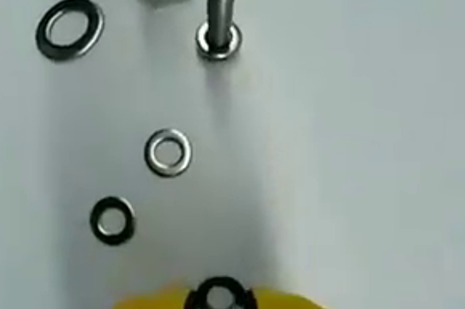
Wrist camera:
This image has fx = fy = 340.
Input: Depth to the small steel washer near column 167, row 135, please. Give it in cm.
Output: That's 14.3 centimeters.
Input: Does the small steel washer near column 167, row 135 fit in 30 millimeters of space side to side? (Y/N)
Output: Y
